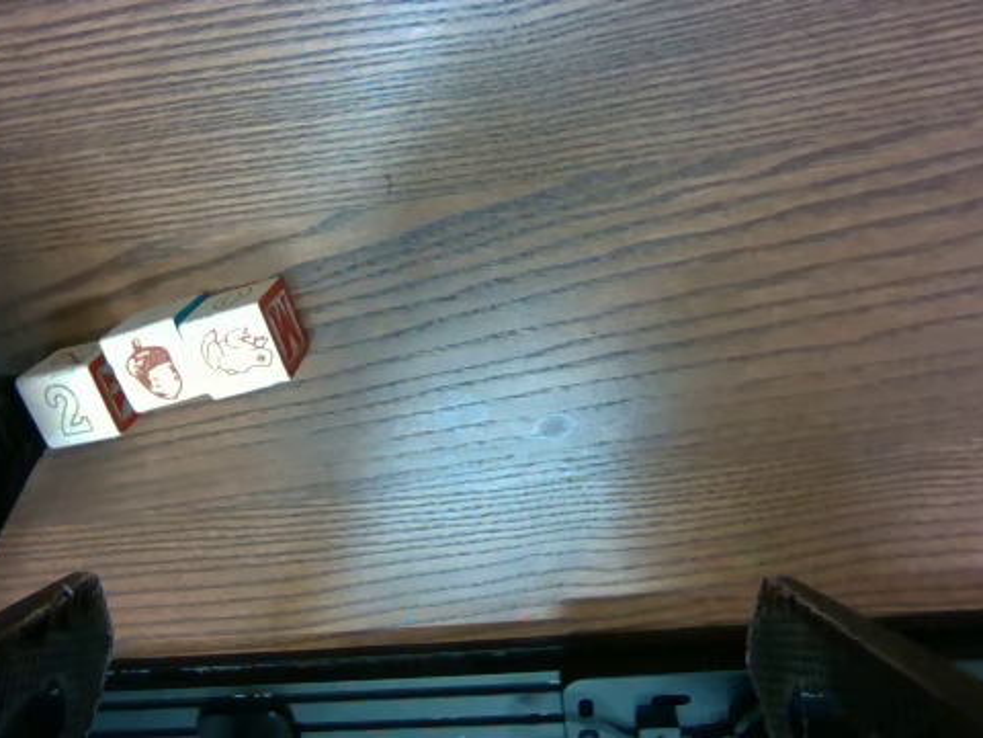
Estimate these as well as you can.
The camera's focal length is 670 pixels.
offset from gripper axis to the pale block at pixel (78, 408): 12.6 centimetres to the left; 4.2 centimetres down
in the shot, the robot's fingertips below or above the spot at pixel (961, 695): above
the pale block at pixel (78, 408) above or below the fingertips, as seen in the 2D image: above
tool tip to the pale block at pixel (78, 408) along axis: 13.8 centimetres
